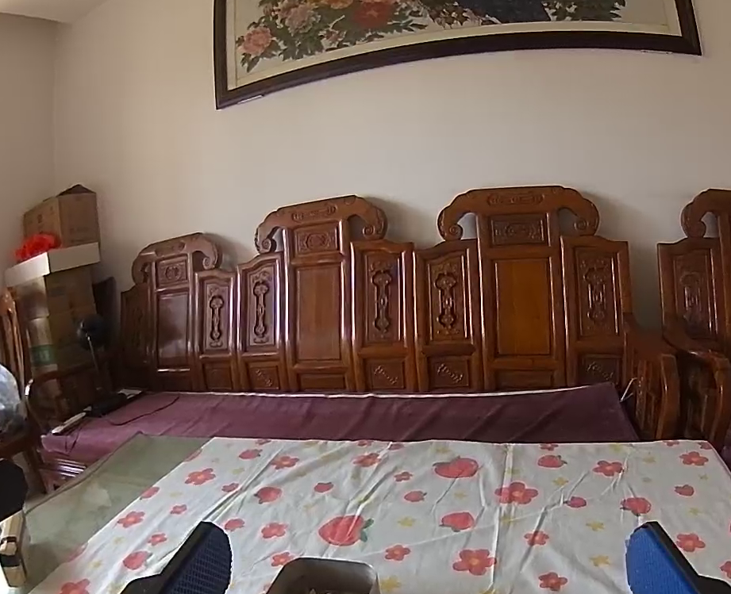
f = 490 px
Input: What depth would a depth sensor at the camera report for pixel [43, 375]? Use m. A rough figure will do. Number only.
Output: 1.6
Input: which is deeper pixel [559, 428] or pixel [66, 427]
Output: pixel [66, 427]
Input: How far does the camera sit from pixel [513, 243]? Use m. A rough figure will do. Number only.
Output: 1.5
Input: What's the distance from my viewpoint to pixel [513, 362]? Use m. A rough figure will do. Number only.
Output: 1.5
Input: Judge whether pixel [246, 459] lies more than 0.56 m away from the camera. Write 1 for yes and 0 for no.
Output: 1
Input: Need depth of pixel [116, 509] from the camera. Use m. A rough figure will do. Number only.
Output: 0.8
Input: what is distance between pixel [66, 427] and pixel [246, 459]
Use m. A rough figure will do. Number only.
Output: 1.1
